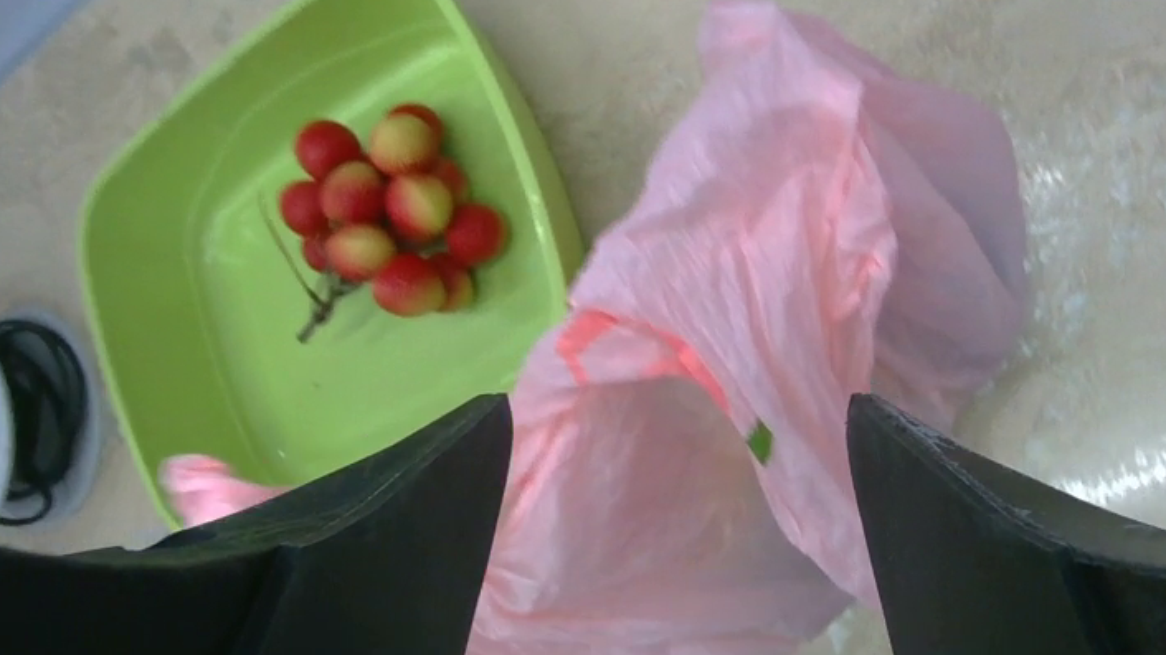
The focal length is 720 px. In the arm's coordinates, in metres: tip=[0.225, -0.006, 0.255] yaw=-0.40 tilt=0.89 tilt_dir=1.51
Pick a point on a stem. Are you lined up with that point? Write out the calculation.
Stem: at (317, 315)
Spot straight below the gripper: (762, 380)
Error right in the image ~ -0.338 m
Error up in the image ~ 0.010 m
Image right, in the arm's axes = (cos(yaw), sin(yaw)) = (cos(-0.40), sin(-0.40)) = (0.921, -0.389)
Image up, in the arm's axes = (-sin(yaw), cos(yaw)) = (0.389, 0.921)
Move = error right * image right + error up * image up = -0.338 * (0.921, -0.389) + 0.010 * (0.389, 0.921) = (-0.307, 0.141) m
New position = tip + move = (0.225, -0.006) + (-0.307, 0.141) = (-0.082, 0.135) m
Distance to move = sqrt((-0.307)**2 + 0.141**2) = 0.338 m
Lined up (within 0.02 m)? 0.338 >= 0.02, so no
